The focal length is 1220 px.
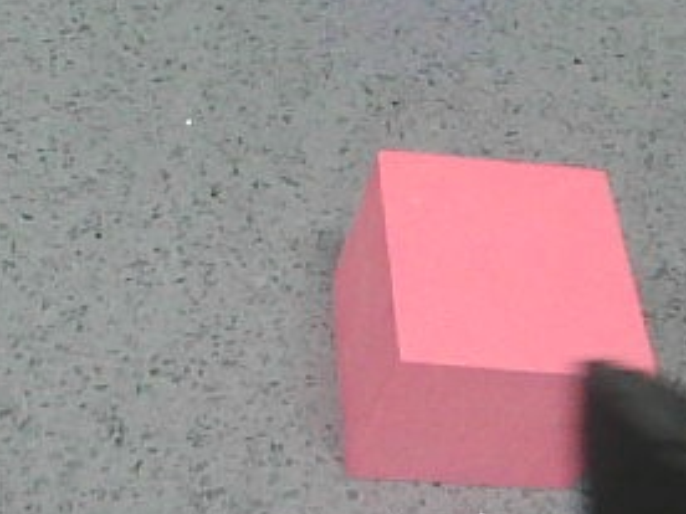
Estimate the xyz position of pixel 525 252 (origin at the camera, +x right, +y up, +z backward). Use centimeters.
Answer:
(4.3, 0.1, -28.9)

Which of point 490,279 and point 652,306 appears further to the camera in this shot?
point 652,306

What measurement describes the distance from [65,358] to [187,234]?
0.172 ft

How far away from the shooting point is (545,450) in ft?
0.999

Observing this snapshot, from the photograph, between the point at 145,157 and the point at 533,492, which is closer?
the point at 533,492

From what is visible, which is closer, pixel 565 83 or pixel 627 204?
pixel 627 204

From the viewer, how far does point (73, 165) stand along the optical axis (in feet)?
1.147

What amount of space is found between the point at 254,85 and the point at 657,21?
155 millimetres

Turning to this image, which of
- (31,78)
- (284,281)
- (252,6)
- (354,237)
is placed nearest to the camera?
(354,237)

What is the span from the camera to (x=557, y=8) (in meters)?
0.435

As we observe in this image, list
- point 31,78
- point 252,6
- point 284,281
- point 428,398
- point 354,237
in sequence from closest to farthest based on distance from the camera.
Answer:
point 428,398 < point 354,237 < point 284,281 < point 31,78 < point 252,6

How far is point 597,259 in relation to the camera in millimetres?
292

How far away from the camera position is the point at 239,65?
0.386 meters

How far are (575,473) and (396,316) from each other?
0.078 m

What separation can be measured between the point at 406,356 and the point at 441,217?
0.040 meters

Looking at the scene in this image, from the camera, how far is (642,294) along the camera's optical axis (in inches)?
14.48

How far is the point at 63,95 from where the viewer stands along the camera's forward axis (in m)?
0.364

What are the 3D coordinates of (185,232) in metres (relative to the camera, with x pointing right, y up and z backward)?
(-0.045, 0.007, -0.345)

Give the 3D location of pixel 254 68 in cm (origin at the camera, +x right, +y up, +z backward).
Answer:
(-2.8, 6.1, -38.7)

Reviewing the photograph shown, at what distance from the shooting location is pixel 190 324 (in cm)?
32.8

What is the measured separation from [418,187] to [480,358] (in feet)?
0.153

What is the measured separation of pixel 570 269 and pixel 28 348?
13.8 centimetres

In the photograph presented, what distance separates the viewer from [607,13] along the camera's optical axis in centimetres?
43.9
